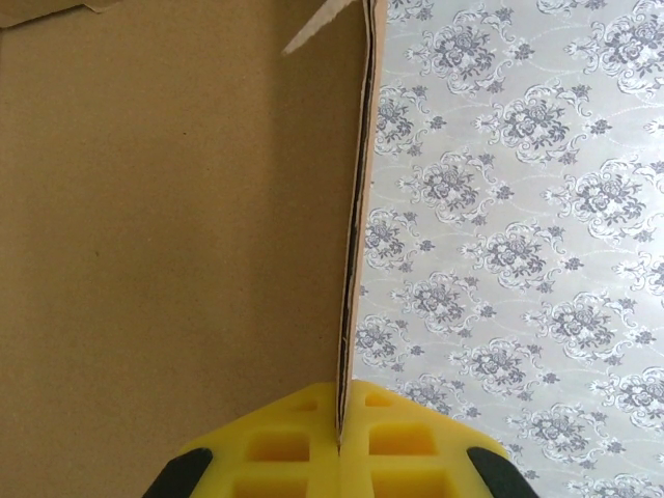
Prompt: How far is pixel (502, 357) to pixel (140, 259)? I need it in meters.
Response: About 0.362 m.

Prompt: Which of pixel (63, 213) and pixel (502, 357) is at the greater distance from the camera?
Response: Pixel (502, 357).

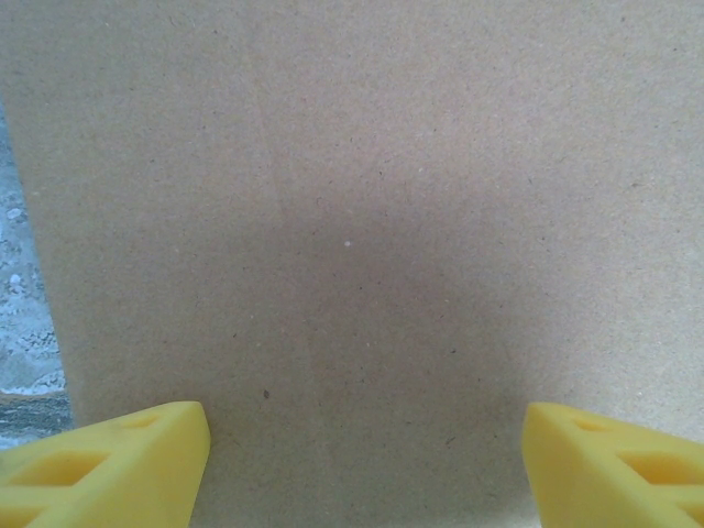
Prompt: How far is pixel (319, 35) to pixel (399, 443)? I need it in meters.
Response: About 0.096 m.

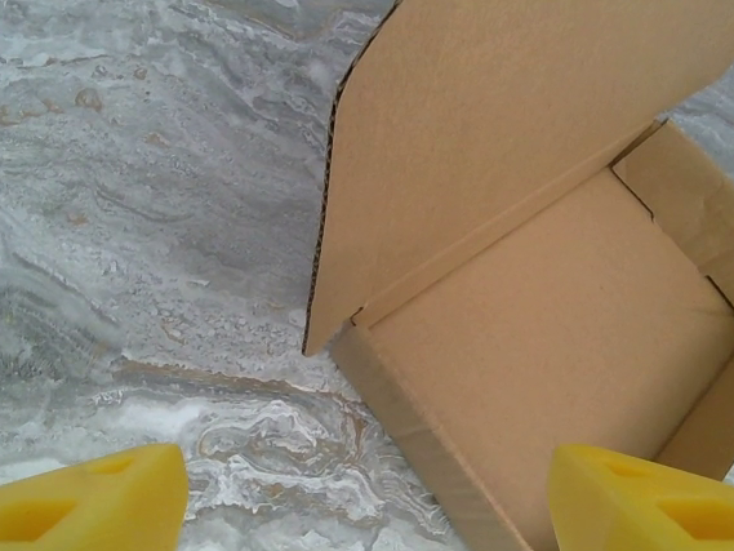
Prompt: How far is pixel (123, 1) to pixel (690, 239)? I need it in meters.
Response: About 0.422 m.

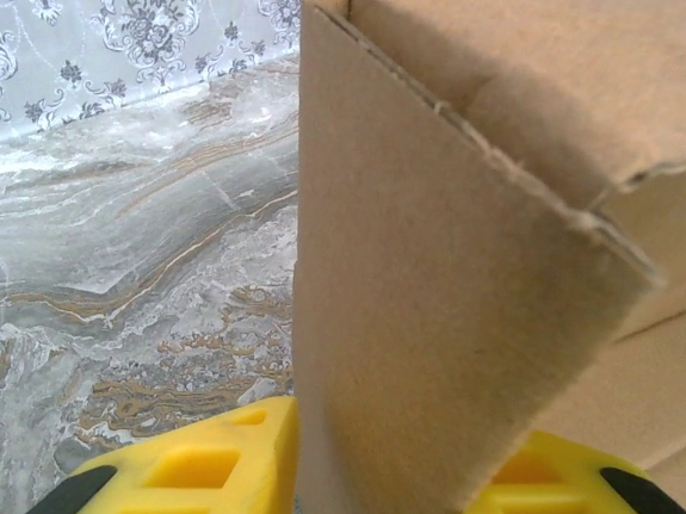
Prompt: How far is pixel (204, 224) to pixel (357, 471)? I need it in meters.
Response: About 0.177 m.

